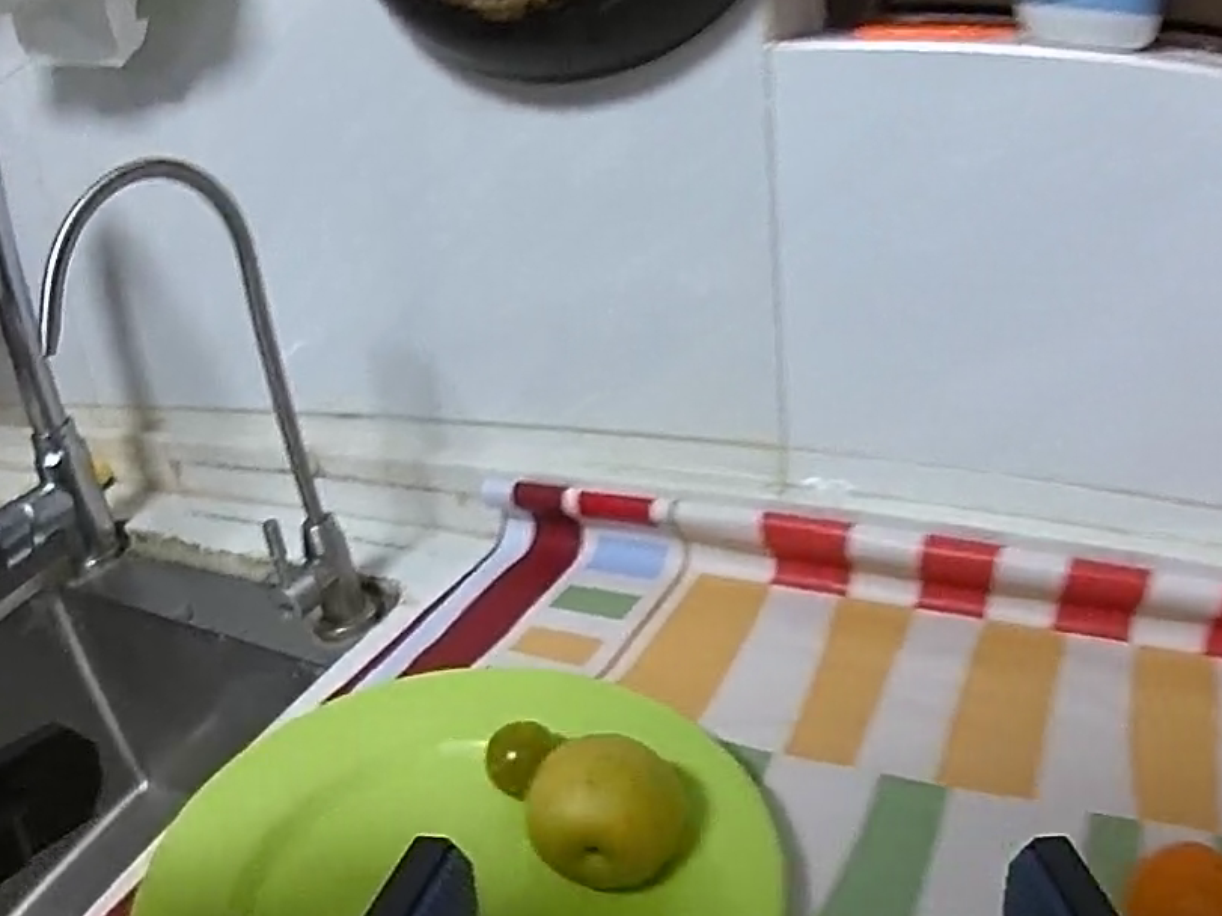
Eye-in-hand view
Prompt: What's nearer the camera in this picture, the striped mat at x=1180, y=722 or the lime-green plate?
Response: The lime-green plate.

Prompt: How about the yellow-green pear-like fruit, does it exceed 0.03 m across?
Response: Yes.

Prompt: how far away is the yellow-green pear-like fruit from the camera in this shot
Answer in metres.
Response: 0.269 m.

